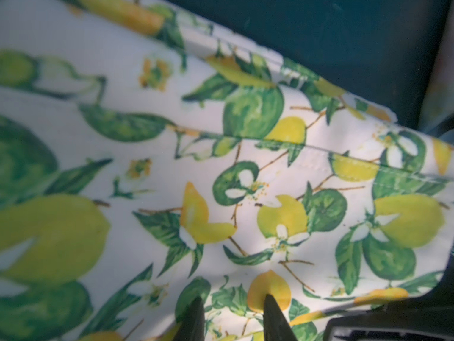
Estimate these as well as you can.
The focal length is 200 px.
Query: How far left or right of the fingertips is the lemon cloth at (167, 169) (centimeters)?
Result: Left: 2.3 centimeters.
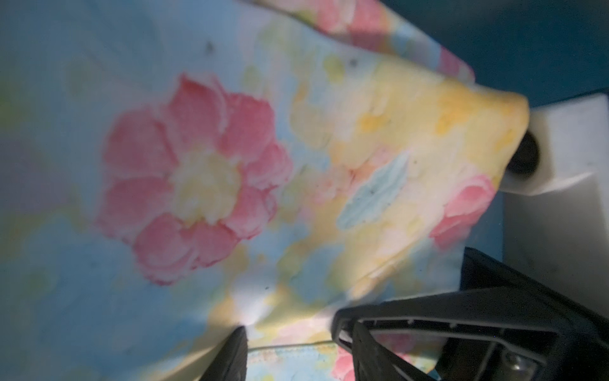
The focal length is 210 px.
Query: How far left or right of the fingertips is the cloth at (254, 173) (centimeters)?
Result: Left: 1.6 centimeters.
